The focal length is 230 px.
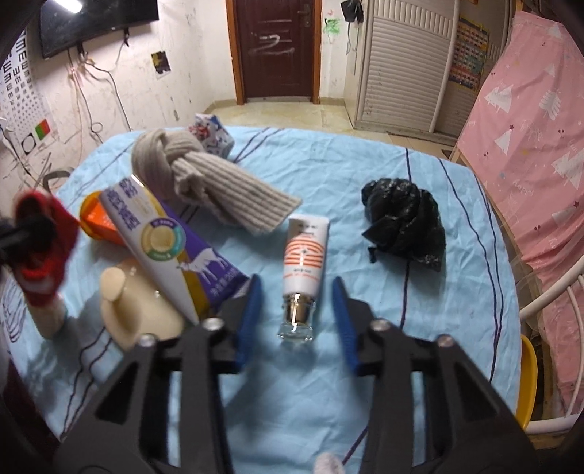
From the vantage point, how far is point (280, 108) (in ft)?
6.783

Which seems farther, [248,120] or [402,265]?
[248,120]

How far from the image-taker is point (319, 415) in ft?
0.270

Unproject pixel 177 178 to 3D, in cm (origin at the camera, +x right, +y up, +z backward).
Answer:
(-8.0, 3.5, -13.5)

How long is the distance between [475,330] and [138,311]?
210 mm

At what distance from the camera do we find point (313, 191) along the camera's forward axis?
17.8 cm

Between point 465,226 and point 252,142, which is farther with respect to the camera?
point 252,142

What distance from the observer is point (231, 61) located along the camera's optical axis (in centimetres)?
179.2

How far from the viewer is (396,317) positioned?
0.377 ft

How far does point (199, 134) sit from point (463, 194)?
0.859 ft

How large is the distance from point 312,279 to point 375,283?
0.136ft

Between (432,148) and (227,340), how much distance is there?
216.7cm

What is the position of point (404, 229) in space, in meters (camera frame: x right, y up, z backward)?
(0.065, 0.000, -0.123)

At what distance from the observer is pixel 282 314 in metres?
0.118

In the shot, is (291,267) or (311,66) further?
(311,66)

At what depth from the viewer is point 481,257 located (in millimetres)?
135

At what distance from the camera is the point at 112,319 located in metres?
0.094

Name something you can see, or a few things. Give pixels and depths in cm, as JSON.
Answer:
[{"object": "white-and-purple carton", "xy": [172, 248], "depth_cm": 11.1}, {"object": "blue-clothed table", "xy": [328, 395], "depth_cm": 9.0}, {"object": "crumpled black plastic bag", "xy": [405, 219], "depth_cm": 12.3}, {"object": "cream bottle", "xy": [303, 261], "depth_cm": 12.7}, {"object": "knotted grey sock", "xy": [204, 175], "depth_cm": 13.8}, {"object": "crumpled wrapper", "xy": [212, 135], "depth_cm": 18.4}]
